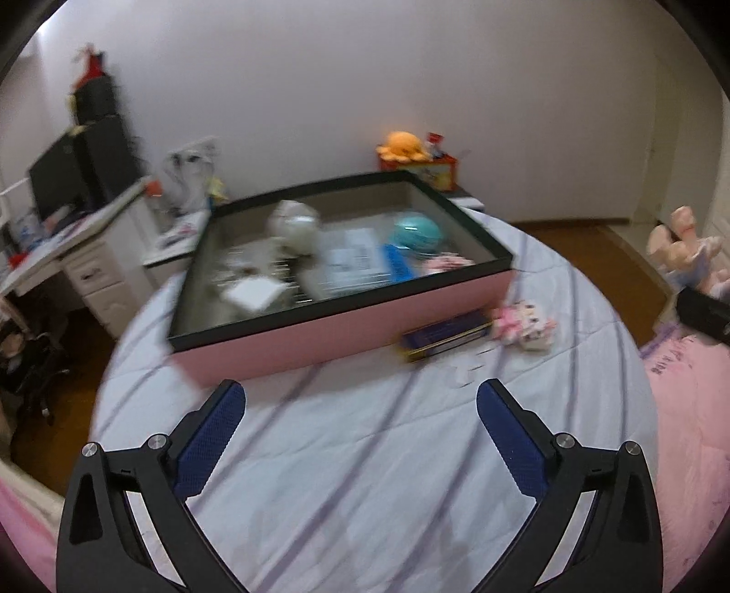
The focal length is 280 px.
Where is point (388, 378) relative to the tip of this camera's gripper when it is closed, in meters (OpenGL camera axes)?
(0.022, -0.022, -0.070)

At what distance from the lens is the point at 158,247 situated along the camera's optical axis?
38.95 inches

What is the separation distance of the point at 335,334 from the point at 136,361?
0.218 m

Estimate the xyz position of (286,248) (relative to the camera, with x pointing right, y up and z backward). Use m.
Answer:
(-0.085, 0.062, -0.324)

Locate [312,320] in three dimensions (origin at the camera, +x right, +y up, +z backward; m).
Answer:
(-0.030, -0.014, -0.185)

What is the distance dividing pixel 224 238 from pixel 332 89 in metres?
1.049

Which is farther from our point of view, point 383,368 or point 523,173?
point 523,173

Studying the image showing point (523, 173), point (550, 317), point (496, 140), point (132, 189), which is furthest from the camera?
point (523, 173)

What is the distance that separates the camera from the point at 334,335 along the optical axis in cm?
19.8

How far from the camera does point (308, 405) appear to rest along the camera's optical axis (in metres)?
0.188

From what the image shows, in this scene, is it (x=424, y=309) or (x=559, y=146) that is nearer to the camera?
(x=424, y=309)

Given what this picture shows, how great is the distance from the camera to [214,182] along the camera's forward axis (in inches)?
41.34

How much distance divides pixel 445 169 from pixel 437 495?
125.6 cm

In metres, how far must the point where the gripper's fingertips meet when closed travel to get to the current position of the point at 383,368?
0.081

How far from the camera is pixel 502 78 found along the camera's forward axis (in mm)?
990

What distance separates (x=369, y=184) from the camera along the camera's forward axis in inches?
14.33

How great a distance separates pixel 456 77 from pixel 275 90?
0.862 metres

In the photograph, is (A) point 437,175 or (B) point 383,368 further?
(A) point 437,175

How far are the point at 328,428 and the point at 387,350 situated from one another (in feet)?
0.254

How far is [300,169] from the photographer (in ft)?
3.955

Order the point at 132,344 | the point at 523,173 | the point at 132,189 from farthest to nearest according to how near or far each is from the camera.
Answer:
1. the point at 523,173
2. the point at 132,189
3. the point at 132,344

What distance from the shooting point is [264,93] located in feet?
3.022

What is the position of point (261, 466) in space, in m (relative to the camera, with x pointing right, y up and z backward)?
(-0.064, -0.109, -0.153)

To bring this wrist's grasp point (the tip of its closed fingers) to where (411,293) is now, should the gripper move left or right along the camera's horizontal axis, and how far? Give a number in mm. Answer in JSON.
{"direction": "right", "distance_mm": 37}

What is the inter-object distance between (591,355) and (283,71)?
1.341 m

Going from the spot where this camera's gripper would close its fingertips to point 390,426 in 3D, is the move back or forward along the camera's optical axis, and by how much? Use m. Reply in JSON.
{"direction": "forward", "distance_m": 0.041}

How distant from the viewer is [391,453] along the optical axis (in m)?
0.157
